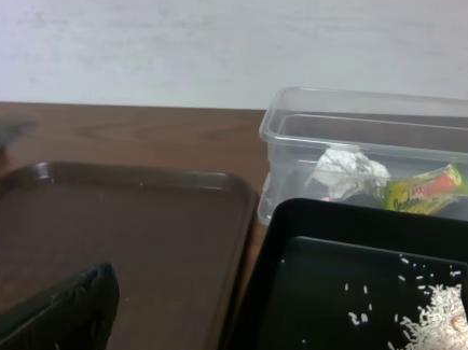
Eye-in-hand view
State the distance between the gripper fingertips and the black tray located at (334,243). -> 0.254 m.
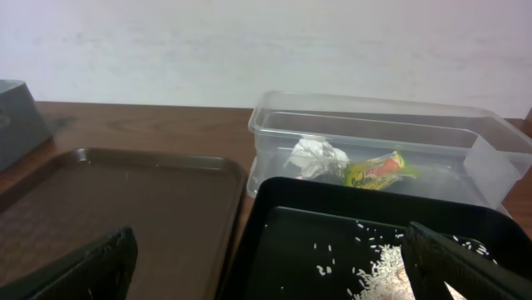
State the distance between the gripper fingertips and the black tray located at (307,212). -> 0.254 m.
